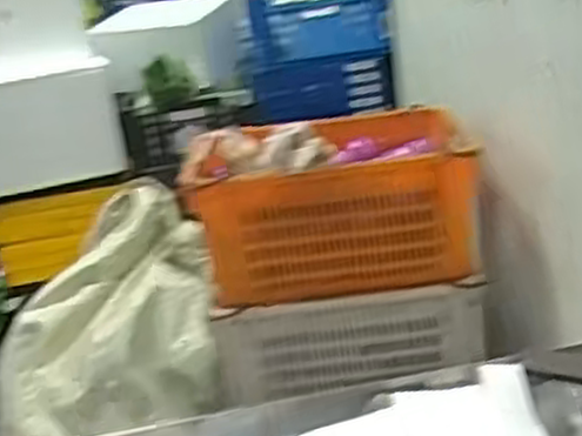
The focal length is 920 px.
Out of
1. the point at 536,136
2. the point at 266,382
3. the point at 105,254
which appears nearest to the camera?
the point at 536,136

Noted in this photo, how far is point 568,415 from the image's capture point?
1029mm

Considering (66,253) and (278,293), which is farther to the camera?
(66,253)

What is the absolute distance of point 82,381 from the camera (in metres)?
2.128

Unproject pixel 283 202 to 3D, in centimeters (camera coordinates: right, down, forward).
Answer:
(-1.4, -3.0, 183.0)

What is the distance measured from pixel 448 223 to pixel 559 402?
31.39 inches

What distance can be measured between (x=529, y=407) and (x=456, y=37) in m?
1.283

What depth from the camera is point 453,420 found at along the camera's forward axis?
107.5cm

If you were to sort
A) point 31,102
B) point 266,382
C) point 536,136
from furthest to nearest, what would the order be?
1. point 31,102
2. point 266,382
3. point 536,136

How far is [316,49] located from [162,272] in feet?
3.072

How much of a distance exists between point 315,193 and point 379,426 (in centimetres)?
78.3

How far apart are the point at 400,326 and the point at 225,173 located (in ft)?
1.696

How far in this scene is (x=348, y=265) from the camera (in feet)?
6.292

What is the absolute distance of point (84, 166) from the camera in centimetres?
270.8

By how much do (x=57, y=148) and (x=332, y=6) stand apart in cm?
93.3

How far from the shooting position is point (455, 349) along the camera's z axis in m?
1.966

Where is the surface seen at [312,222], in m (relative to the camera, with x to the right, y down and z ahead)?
(0.043, 0.009, 1.858)

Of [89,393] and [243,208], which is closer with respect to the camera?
[243,208]

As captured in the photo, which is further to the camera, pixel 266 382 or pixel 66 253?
pixel 66 253

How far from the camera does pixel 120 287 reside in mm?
2219

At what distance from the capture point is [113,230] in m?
2.394

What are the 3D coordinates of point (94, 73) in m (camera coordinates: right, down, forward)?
(-0.553, -0.408, 2.616)

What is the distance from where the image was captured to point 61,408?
6.994 feet
